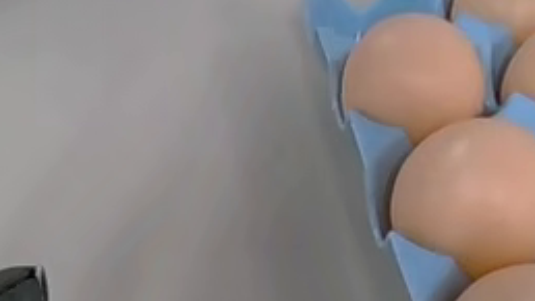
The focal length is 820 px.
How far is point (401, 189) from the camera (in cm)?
19.5
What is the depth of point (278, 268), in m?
0.224
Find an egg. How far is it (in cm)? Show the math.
Location: (477, 194)
Edge pixels: (447, 255), (521, 130)
Size in the image = sqrt((521 - 447)**2 + (255 - 130)**2) = 145 px
Actual size ~ 3.4 cm
Depth = focal length * actual size / size in the image = 820 * 3.4 / 145 = 19.2 cm
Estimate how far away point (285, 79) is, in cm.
28.7
